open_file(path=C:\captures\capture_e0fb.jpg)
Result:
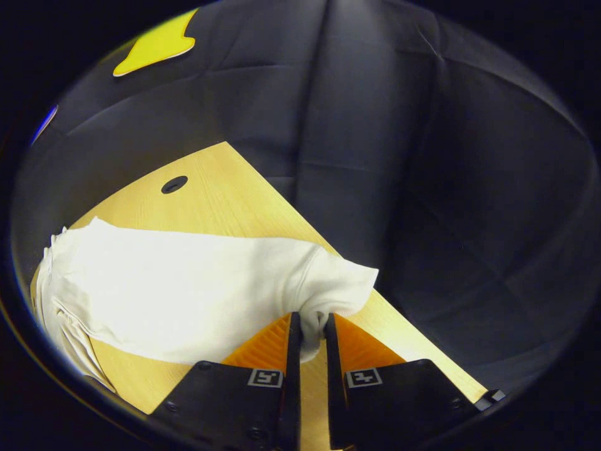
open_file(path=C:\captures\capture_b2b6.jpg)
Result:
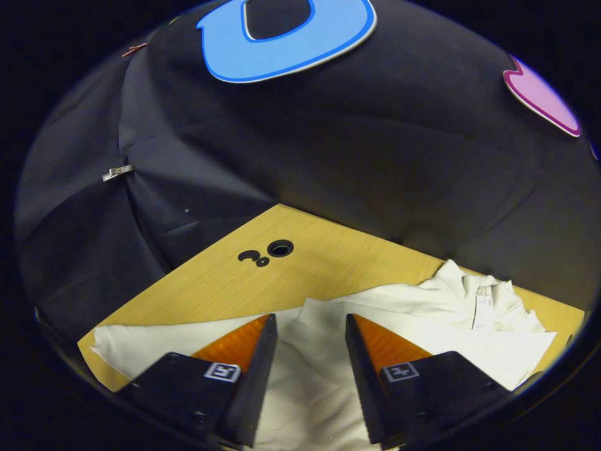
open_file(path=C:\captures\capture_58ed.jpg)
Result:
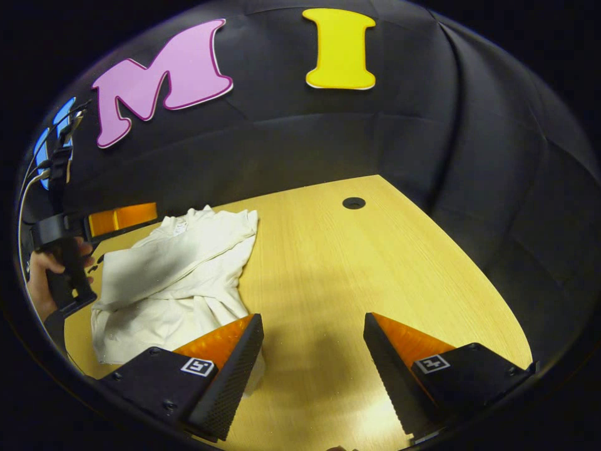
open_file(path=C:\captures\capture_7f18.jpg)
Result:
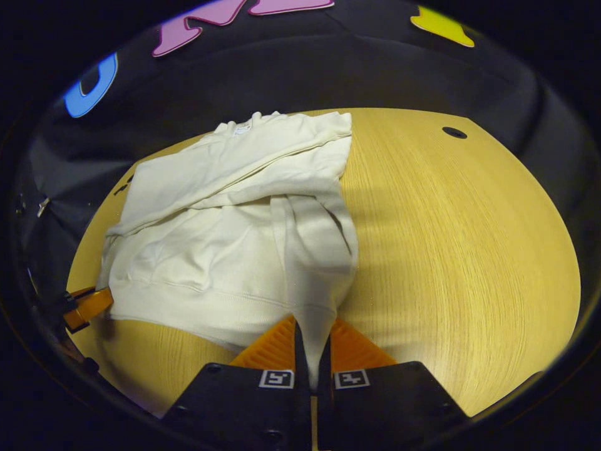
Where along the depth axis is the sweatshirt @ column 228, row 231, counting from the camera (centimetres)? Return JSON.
{"answer_cm": 19.4}
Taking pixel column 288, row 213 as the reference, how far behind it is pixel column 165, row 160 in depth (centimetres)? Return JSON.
{"answer_cm": 13.0}
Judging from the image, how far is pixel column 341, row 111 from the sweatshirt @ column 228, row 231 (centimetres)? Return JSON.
{"answer_cm": 40.0}
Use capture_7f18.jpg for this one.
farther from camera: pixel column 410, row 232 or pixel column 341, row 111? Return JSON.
{"answer": "pixel column 341, row 111"}
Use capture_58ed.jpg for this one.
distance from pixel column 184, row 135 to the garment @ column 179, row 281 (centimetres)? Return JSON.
{"answer_cm": 36.3}
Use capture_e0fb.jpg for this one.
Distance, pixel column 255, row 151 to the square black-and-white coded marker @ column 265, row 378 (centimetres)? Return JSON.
{"answer_cm": 47.9}
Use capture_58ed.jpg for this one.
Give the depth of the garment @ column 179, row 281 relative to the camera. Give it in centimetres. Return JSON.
{"answer_cm": 30.8}
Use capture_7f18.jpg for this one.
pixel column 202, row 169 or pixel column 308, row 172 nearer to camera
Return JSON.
{"answer": "pixel column 308, row 172"}
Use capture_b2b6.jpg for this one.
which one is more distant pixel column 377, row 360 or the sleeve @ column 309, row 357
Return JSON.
{"answer": "sleeve @ column 309, row 357"}
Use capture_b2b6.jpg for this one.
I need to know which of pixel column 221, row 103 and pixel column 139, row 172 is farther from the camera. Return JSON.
{"answer": "pixel column 139, row 172"}
